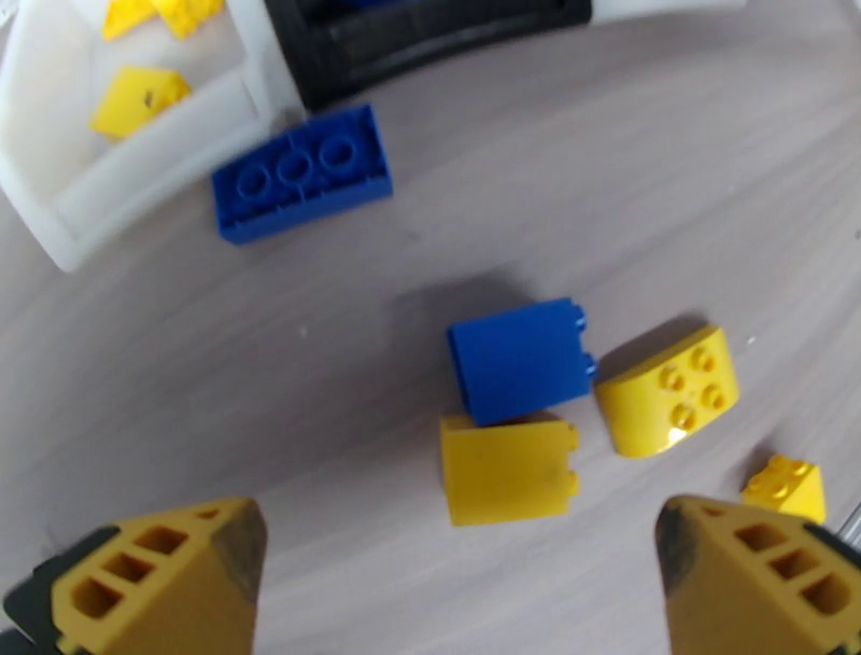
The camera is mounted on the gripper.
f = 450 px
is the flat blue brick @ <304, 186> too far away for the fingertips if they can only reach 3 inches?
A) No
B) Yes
B
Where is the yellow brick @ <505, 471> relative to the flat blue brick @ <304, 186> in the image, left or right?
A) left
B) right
B
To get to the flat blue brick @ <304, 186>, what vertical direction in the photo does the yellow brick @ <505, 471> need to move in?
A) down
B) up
B
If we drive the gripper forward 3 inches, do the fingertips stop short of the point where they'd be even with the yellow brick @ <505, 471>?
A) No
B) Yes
A
